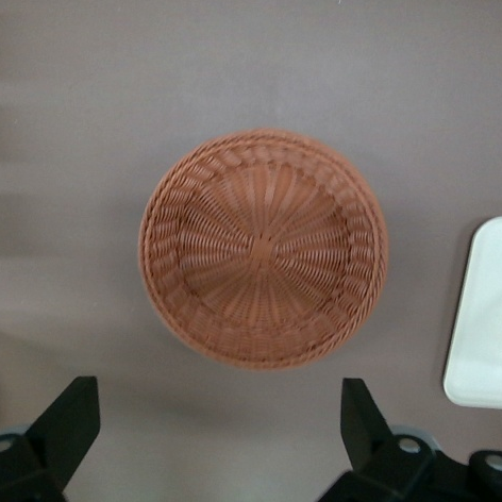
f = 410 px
the basket near column 262, row 247 lateral side ... right
the basket near column 262, row 247 depth from viewpoint ... 526 mm
